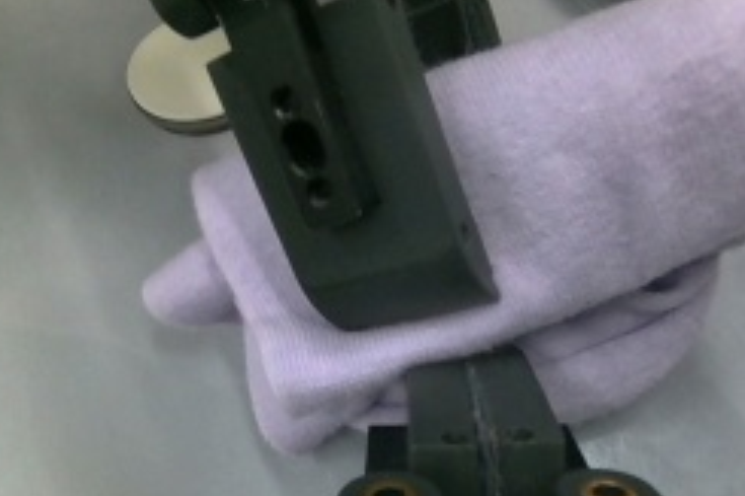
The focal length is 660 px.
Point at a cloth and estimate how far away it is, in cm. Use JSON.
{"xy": [652, 126], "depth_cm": 7.8}
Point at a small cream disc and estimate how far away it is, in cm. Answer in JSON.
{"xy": [168, 83], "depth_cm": 15.0}
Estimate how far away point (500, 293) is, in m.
0.086
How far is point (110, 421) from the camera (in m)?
0.120
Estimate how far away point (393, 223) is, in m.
0.076
